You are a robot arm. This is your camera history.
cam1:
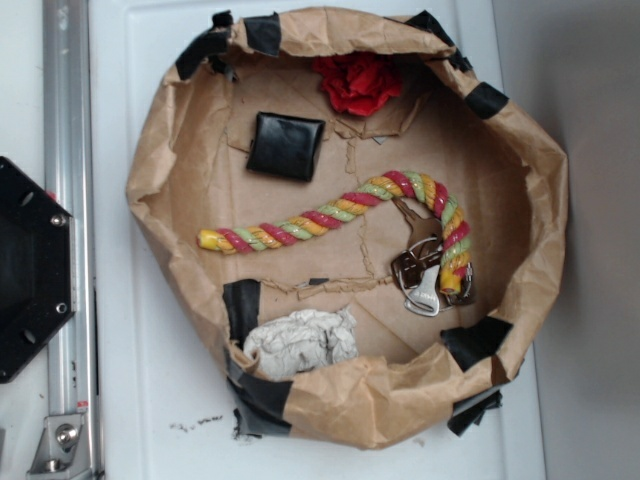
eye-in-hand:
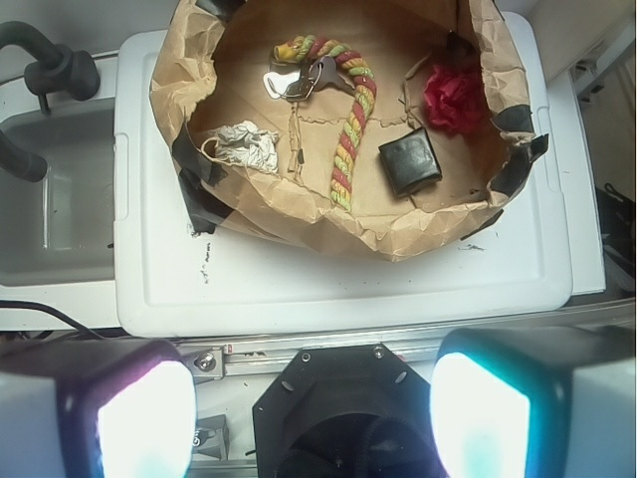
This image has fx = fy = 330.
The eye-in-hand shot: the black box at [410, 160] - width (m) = 0.041
